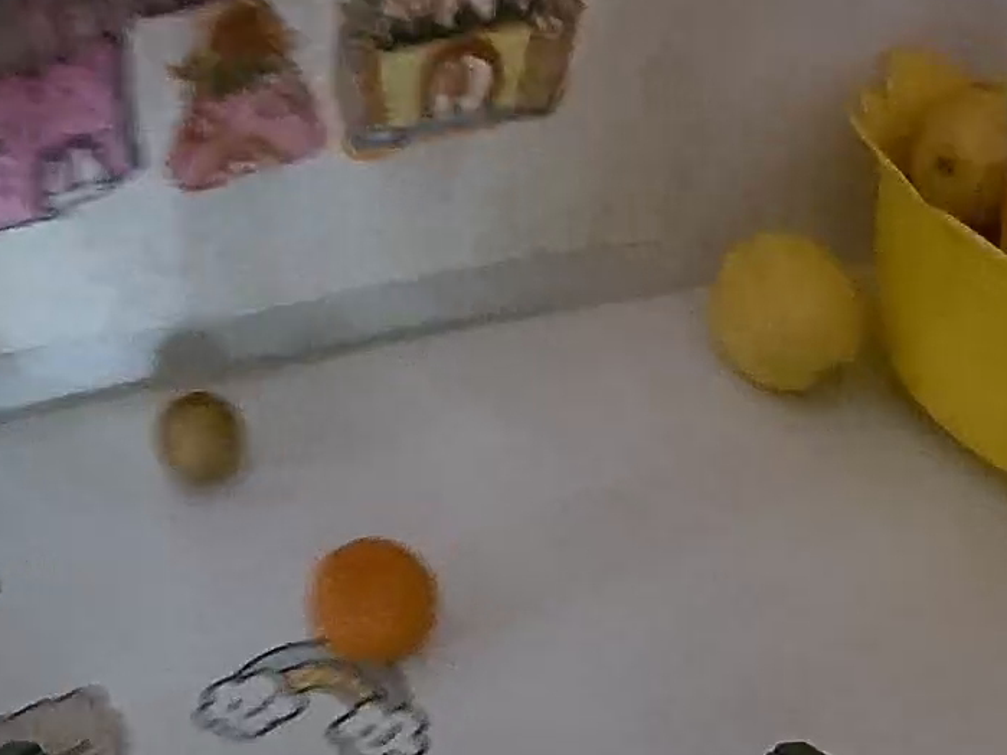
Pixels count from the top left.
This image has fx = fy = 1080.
Input: Judging by true size rather than image size, which is smaller: the lemon at pixel (x=782, y=316) or the small orange at pixel (x=375, y=590)?
Output: the small orange
Input: which direction does the lemon at pixel (x=782, y=316) have to move sideways to be centered in the pic?
Output: left
Input: Judging by the image, which way, down or up, should the sticker at pixel (x=463, y=16) go to reach the small orange at pixel (x=375, y=590)?
Output: down
Input: Which way along the image's horizontal axis does the small orange at pixel (x=375, y=590) need to go to meet the lemon at pixel (x=782, y=316)? Reply with left or right.
Output: right
Input: In image coordinates, must the sticker at pixel (x=463, y=16) move up or down to reach the lemon at pixel (x=782, y=316)?
Output: down
Input: in the image, relative to the lemon at pixel (x=782, y=316), is the sticker at pixel (x=463, y=16) left or right?
Output: left
